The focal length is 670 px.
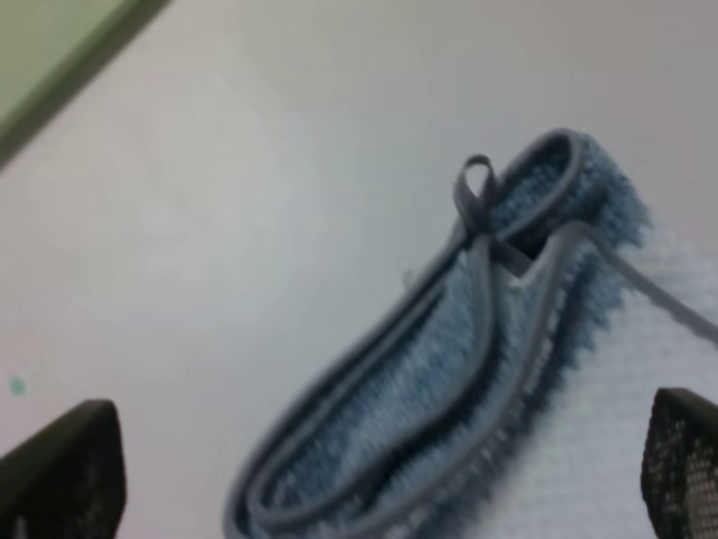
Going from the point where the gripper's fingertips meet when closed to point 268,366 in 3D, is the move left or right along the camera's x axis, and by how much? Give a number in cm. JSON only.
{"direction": "left", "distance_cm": 4.0}

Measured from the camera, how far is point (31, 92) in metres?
0.339

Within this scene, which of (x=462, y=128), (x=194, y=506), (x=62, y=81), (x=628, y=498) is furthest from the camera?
(x=62, y=81)

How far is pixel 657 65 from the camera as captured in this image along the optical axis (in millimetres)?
301

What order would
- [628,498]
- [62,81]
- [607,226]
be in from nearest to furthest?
[628,498] < [607,226] < [62,81]

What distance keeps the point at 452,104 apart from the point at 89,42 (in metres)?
0.190

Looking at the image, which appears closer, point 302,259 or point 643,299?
point 643,299

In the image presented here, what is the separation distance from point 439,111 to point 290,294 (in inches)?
4.14

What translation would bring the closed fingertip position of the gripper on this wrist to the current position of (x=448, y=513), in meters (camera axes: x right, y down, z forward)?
(0.025, 0.045, 0.095)

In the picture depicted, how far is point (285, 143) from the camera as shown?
1.000 ft

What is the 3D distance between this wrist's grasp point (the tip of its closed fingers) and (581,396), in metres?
0.116

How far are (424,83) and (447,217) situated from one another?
6.4 cm

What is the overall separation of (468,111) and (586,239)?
0.103m

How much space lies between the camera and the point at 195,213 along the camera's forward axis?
0.301m

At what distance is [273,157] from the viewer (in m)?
0.304

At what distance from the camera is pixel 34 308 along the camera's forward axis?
0.301m

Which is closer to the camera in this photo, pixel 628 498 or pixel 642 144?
pixel 628 498

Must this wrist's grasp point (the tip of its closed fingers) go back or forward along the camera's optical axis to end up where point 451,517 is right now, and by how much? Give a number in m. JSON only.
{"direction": "forward", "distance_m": 0.095}

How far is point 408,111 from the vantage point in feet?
0.997

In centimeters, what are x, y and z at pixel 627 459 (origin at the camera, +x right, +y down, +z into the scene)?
(8.1, 5.5, 20.4)

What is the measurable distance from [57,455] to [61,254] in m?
0.231

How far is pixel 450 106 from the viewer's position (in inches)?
11.90

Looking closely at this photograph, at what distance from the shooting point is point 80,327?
29.4 centimetres

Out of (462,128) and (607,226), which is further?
(462,128)

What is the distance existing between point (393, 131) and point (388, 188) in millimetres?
27

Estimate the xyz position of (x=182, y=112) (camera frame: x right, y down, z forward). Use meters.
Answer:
(-0.080, -0.075, 0.317)

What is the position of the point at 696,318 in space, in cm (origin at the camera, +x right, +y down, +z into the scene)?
(10.5, 1.3, 21.0)
